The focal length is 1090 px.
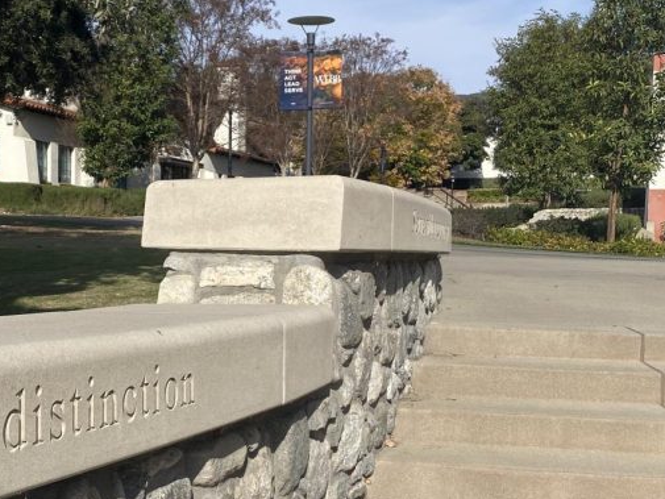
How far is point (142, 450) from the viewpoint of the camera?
2.90m

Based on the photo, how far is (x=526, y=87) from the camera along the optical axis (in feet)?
178

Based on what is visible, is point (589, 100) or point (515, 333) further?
point (589, 100)

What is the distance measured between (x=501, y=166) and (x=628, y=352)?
5287cm

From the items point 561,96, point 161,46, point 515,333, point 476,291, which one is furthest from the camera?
point 561,96

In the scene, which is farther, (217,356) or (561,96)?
(561,96)

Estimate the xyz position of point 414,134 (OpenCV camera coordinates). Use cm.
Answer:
(367, -518, 5054)

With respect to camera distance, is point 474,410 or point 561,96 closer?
point 474,410

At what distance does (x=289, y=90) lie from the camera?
24.7m

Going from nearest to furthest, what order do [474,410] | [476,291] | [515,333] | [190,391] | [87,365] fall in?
[87,365] < [190,391] < [474,410] < [515,333] < [476,291]

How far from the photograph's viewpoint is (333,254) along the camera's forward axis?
468 cm

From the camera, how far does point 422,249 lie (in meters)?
6.12

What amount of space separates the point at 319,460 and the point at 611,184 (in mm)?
25588

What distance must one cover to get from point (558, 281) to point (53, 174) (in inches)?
1502

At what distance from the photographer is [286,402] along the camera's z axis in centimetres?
390

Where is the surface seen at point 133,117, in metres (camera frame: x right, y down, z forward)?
(-7.44, -4.89, 40.55)

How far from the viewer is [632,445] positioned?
17.7 feet

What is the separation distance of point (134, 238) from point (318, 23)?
604cm

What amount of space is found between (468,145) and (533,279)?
6463 centimetres

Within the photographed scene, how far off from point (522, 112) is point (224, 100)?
15.8 metres

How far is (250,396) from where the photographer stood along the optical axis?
142 inches

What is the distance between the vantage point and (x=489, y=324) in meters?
6.98

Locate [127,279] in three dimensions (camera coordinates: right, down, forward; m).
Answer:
(-2.16, 0.32, 11.31)
